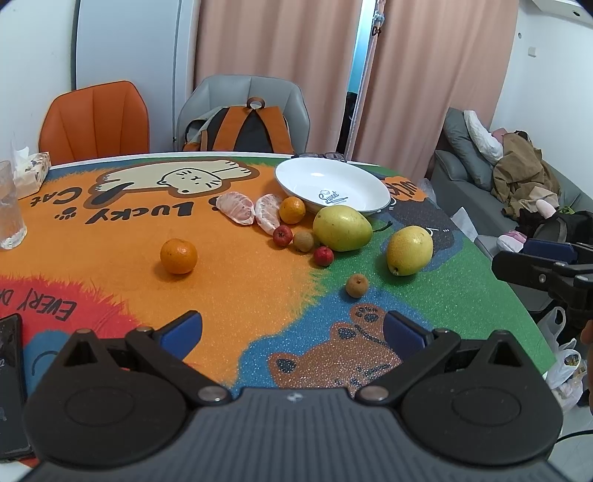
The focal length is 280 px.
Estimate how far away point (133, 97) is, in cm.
83.4
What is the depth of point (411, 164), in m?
1.993
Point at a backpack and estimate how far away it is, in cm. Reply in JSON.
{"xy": [237, 128], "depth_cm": 81.5}
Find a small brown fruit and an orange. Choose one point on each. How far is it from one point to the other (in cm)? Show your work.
Small brown fruit: at (357, 285), depth ≈ 30.0 cm
Orange: at (178, 253), depth ≈ 27.9 cm
Gap across the image ≈ 19.8 cm
Depth gap = 30.0 - 27.9 = 2.1 cm
Straight-line distance = √(gap across the image² + depth gap²) = √(19.8² + 2.1²) = 19.9 cm
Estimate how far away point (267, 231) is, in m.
0.376
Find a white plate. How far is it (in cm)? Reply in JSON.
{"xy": [322, 181], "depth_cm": 52.2}
